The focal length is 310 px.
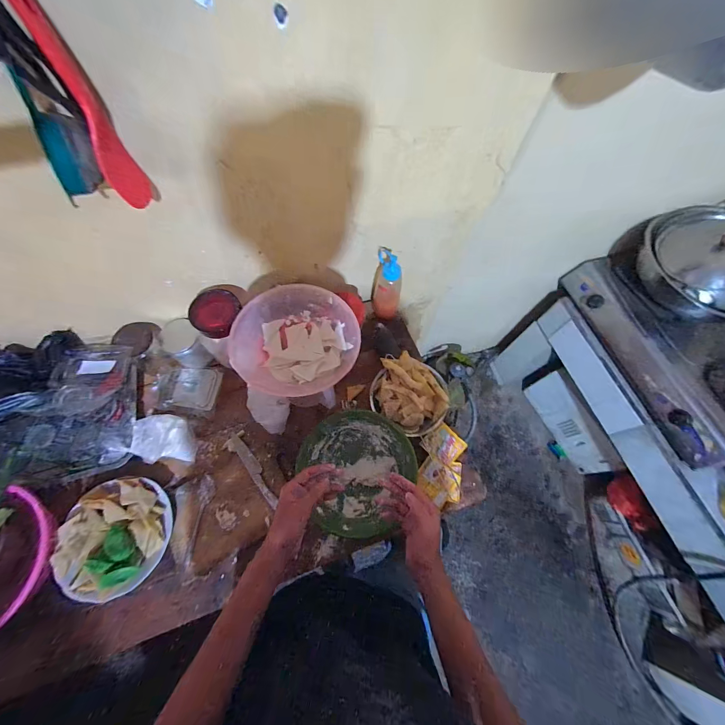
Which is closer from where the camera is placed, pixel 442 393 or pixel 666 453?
pixel 442 393

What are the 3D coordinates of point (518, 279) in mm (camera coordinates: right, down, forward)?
(743, -393, 1452)

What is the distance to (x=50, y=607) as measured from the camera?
1.678 feet

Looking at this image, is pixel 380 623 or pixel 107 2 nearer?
pixel 107 2

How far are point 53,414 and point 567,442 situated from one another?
174.6 centimetres

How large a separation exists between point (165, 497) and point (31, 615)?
23.7 cm

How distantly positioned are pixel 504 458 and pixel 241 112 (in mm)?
1524

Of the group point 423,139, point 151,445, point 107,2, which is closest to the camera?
point 107,2

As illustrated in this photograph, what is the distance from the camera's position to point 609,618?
117.5 centimetres

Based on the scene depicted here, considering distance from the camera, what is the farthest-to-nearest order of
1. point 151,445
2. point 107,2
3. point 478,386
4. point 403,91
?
point 478,386 → point 151,445 → point 403,91 → point 107,2

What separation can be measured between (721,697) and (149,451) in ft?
5.939

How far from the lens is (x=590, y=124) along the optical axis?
104.0cm

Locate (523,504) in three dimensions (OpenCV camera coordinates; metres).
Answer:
(0.714, 0.631, 1.358)

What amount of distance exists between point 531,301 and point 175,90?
1469 mm

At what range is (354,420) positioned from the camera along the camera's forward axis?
703mm

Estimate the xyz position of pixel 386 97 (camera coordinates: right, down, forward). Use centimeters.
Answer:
(3.6, -39.2, 45.1)

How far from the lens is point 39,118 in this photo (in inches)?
12.42

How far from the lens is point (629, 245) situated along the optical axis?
93.8 cm

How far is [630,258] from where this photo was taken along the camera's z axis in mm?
935

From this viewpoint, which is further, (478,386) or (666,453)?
(478,386)

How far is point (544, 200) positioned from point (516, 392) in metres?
0.869

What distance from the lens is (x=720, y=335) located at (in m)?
0.860

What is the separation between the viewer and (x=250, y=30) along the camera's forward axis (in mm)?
353
